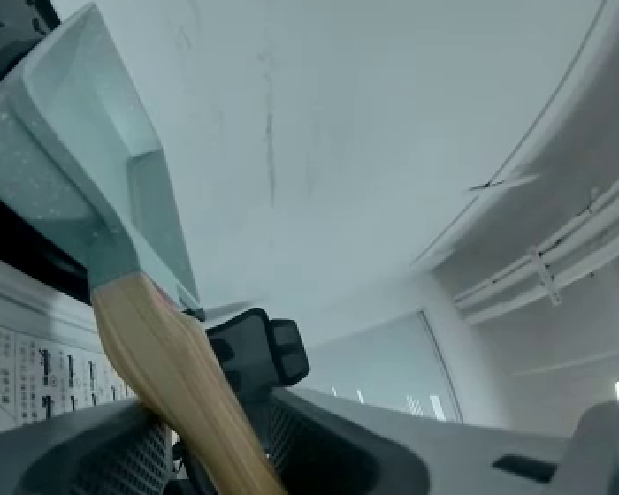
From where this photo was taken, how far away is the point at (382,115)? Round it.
0.65 metres
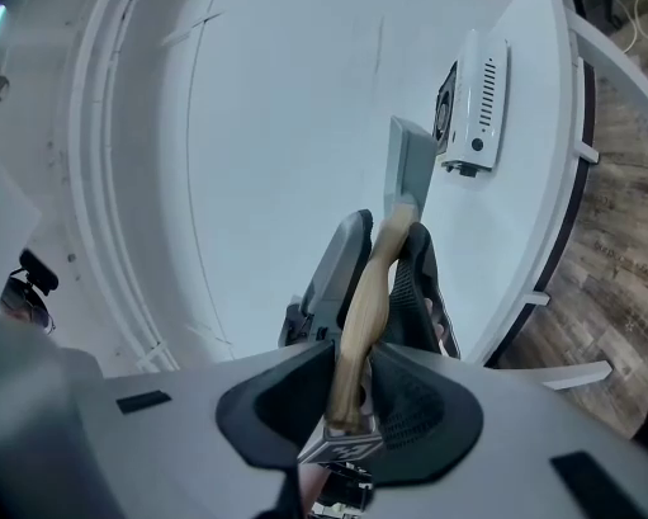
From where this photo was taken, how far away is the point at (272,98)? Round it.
0.75 metres
